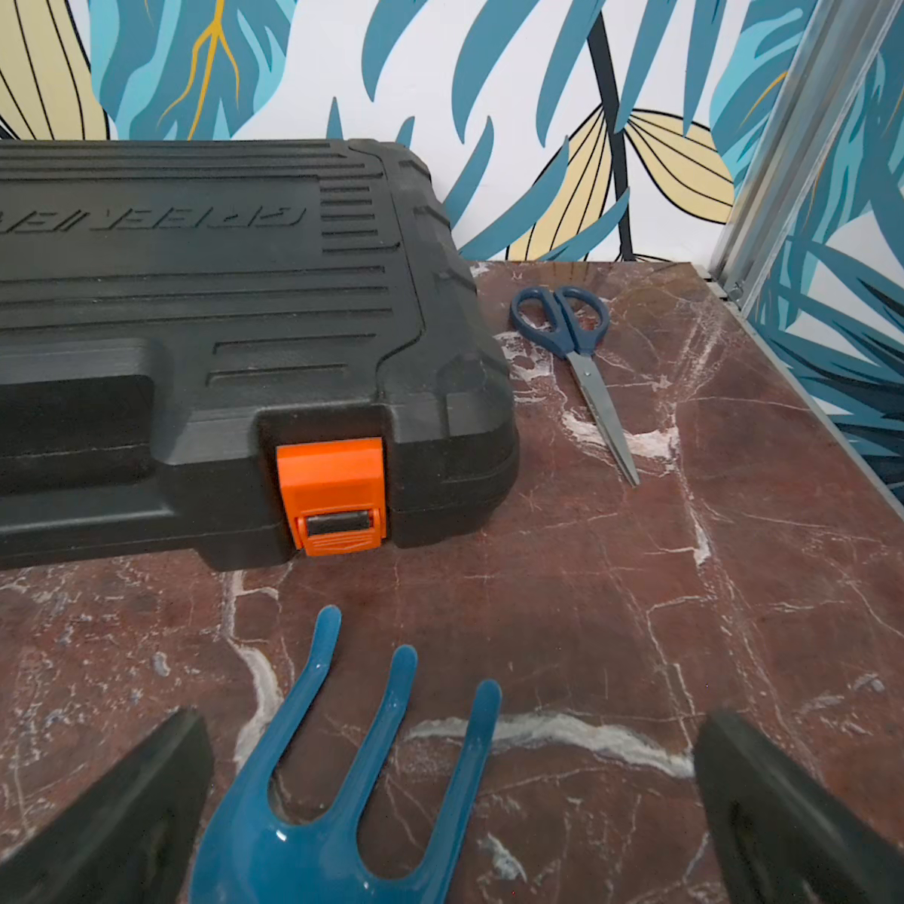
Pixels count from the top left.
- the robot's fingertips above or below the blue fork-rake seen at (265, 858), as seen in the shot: Above
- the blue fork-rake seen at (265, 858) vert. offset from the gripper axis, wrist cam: Down 80 mm
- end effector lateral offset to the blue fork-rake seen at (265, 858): Left 55 mm
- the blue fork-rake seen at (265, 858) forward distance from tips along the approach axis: 20 mm
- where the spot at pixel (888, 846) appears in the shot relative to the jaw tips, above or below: Below
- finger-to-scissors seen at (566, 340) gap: 270 mm
